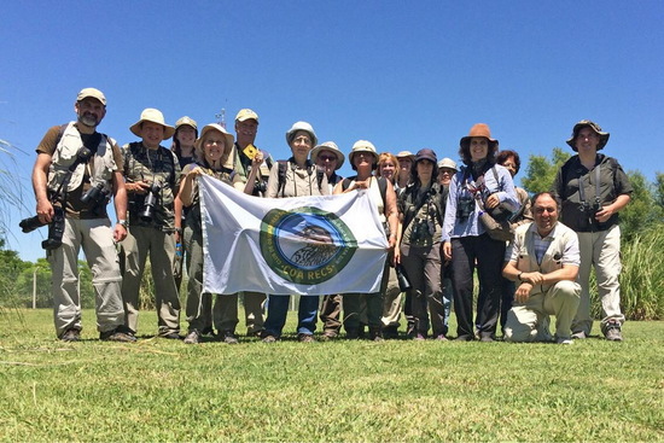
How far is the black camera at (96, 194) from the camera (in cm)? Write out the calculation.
Edge pixels: (82, 201), (107, 189)
Actual size: about 27.3 cm
Apparent size = sqrt((107 - 82)^2 + (201 - 189)^2) = 28 px
Focal length: about 610 px
Depth = focal length * actual size / apparent size = 610 * 27.3 / 28 = 594.8 cm
